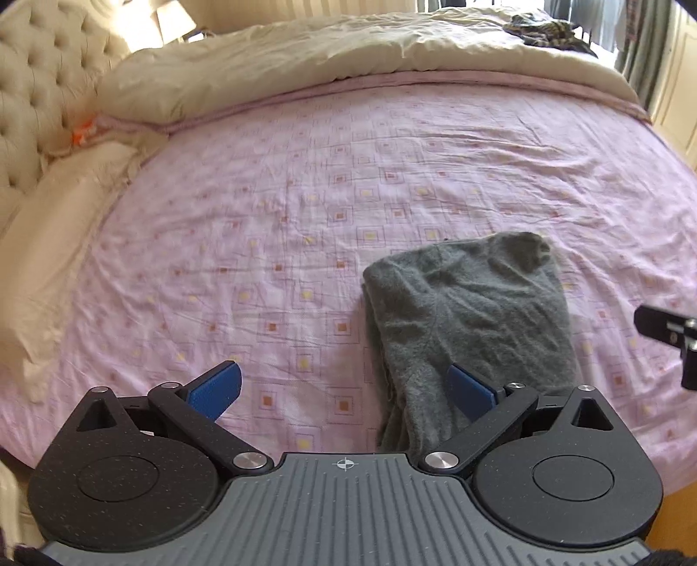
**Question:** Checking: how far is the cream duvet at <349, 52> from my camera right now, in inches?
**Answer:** 25.2

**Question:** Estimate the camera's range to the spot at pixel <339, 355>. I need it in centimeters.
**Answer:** 34.1

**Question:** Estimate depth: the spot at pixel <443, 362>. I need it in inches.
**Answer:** 11.1

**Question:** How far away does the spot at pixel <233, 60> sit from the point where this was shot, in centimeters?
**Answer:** 75.4

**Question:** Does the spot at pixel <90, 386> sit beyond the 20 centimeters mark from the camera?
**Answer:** yes

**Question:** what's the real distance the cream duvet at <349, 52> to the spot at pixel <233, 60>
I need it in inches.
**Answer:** 15.0

